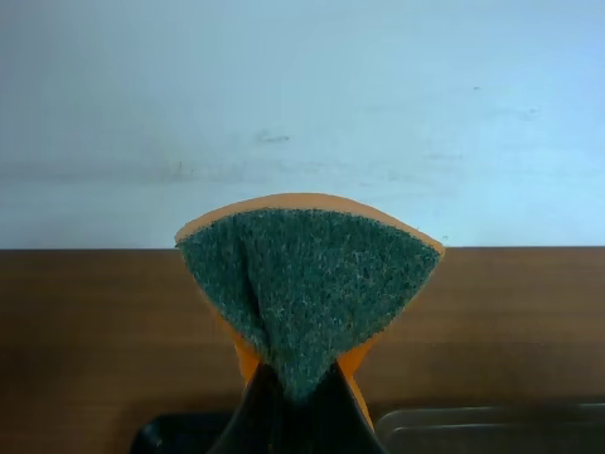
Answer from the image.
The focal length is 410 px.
Looking through the camera, the point at (538, 323) is about 18 in away.
Measured point to point, the point at (151, 143) and the pale wall seen at (301, 101) are 7 in apart.
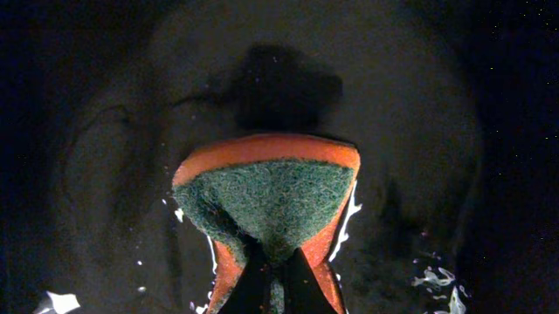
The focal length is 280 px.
Looking through the camera, the point at (100, 92) is about 4 in away.
Measured point to point, the black wet tray seen at (437, 131) and the point at (24, 52) are 6 in apart.
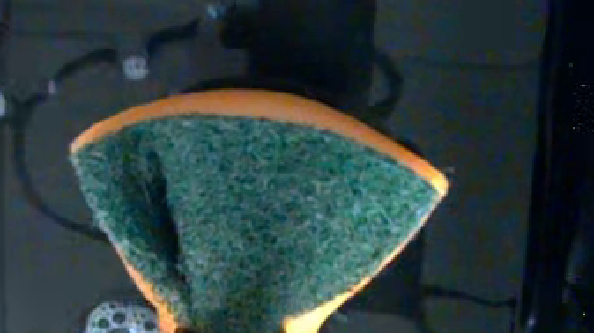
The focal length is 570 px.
Looking through the camera, the point at (476, 51) is about 4 in away.
Measured point to point, the point at (446, 6) and the point at (182, 330) are 3 in apart.
